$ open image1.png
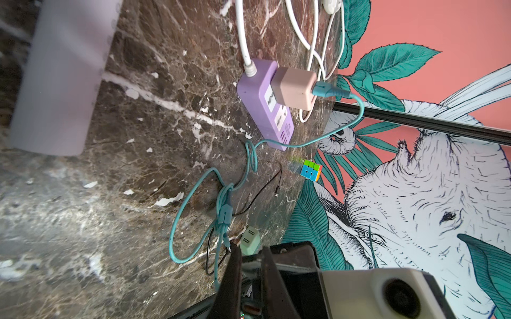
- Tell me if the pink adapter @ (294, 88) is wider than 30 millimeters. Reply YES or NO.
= YES
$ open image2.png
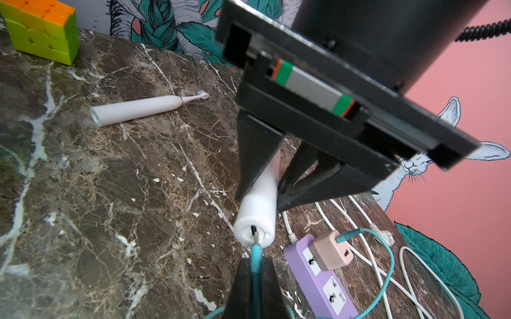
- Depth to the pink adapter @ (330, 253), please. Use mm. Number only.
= 247
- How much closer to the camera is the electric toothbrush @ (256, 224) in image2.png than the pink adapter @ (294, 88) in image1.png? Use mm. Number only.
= 95
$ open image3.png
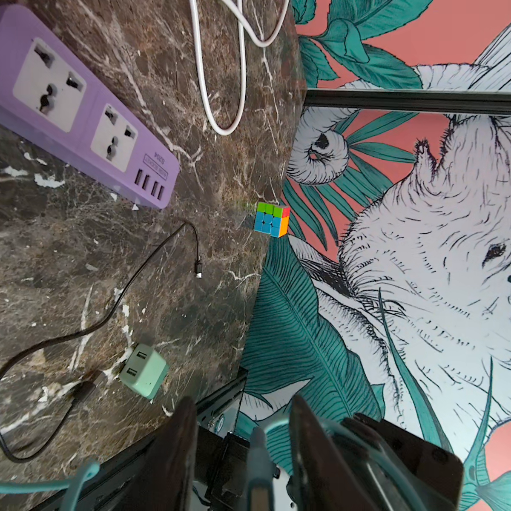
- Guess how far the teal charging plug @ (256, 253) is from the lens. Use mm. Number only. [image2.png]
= 90
